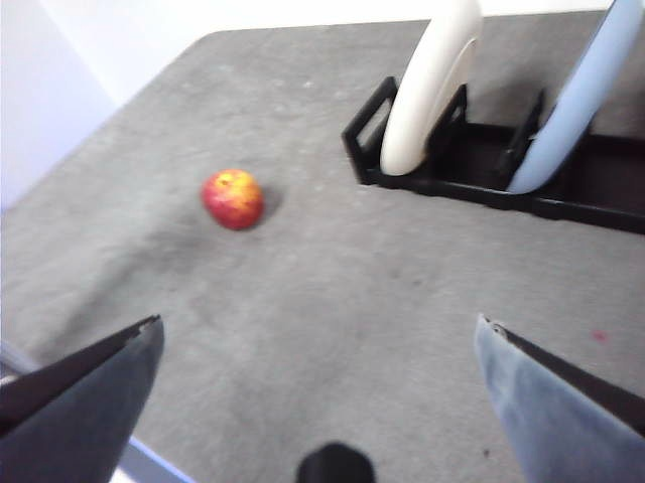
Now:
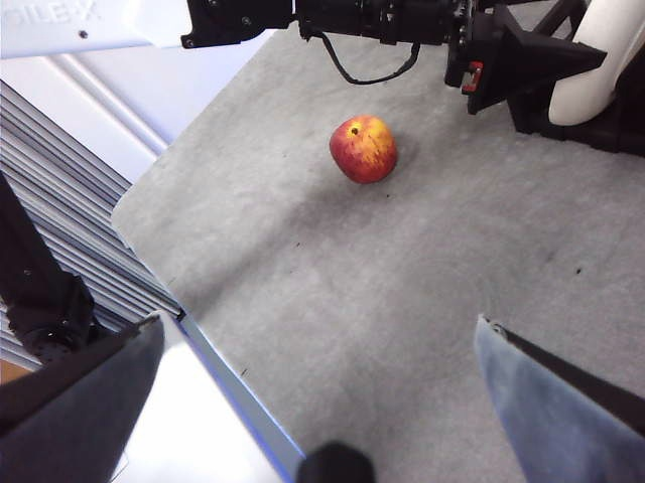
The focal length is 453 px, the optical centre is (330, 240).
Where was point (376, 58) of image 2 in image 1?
[234, 126]
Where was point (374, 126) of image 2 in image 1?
[242, 177]
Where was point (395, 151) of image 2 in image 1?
[261, 200]
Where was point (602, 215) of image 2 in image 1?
[428, 241]
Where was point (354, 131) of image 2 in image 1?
[222, 182]
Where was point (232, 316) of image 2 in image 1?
hidden
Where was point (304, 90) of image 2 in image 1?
[166, 151]
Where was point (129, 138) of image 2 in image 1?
out of view
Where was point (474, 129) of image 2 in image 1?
[326, 182]
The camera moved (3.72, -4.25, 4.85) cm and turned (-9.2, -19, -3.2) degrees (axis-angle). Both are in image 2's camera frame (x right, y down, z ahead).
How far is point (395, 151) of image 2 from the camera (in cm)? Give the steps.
In image 1: (261, 200)
Lens distortion: small
Corrected for the turn = (261, 200) rotated by (9.2, 19, 3.2) degrees = (418, 124)
Parallax in y = 124 − 151 = -27 px
Pixels from centre = 124 − 240 = -116 px
Depth = (focal length × move down − pixels from centre × move ahead) ÷ parallax = (453 × (-4.25) − (-116) × 4.85) ÷ (-27) = (-1925.25 − (-562.6)) ÷ (-27) = -1362.65 ÷ (-27) = 50.5 cm
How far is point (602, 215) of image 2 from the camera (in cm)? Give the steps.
In image 1: (428, 241)
Lens distortion: small
Corrected for the turn = (428, 241) rotated by (9.2, 19, 3.2) degrees = (609, 173)
Parallax in y = 173 − 215 = -42 px
Pixels from centre = 173 − 240 = -67 px
Depth = (focal length × move down − pixels from centre × move ahead) ÷ parallax = (453 × (-4.25) − (-67) × 4.85) ÷ (-42) = (-1925.25 − (-324.95)) ÷ (-42) = -1600.3 ÷ (-42) = 38.1 cm
